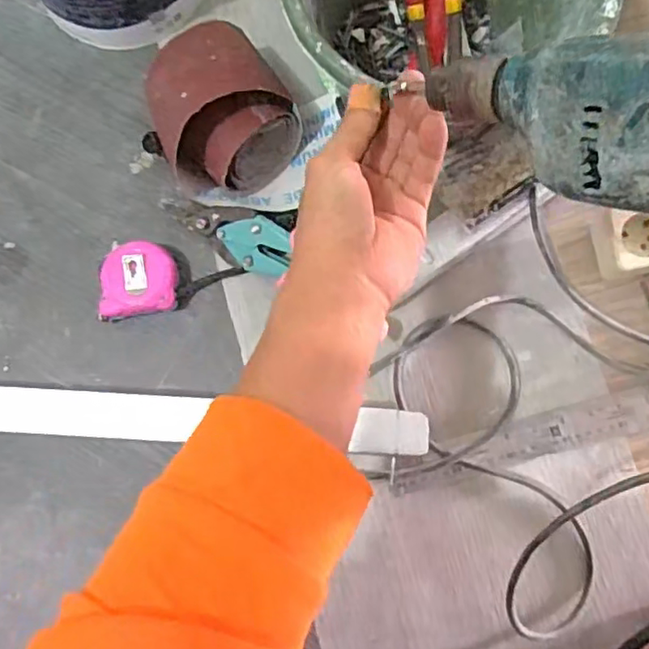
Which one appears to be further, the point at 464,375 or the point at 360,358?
the point at 464,375

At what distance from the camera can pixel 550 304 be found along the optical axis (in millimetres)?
571

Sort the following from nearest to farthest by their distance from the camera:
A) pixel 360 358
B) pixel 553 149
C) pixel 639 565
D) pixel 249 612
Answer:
1. pixel 249 612
2. pixel 553 149
3. pixel 360 358
4. pixel 639 565

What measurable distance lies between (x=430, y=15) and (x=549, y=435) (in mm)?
378

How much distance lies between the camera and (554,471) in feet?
1.788

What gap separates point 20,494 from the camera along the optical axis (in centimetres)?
55.5

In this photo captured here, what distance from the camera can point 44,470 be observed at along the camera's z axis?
55.5cm

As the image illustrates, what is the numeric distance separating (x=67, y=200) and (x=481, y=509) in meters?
0.471

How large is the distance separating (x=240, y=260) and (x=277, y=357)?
0.273 m

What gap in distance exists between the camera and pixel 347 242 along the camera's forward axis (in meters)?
0.342

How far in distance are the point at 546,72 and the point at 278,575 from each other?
24.7 centimetres

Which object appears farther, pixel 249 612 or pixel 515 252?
pixel 515 252

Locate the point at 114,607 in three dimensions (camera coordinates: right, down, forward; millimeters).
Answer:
(-77, 103, 230)

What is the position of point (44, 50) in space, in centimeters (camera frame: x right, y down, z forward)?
(-27.5, -27.0, 62.0)

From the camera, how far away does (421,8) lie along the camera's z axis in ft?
1.709

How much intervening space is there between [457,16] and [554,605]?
0.499 meters

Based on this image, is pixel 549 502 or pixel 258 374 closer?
pixel 258 374

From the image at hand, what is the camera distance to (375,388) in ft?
1.858

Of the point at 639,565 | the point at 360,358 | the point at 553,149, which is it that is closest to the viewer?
the point at 553,149

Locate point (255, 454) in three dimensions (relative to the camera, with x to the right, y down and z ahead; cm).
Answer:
(-2.9, 5.5, 26.9)

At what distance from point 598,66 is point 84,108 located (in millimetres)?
498

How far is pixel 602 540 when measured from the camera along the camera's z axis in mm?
538

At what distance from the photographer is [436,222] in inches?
21.73
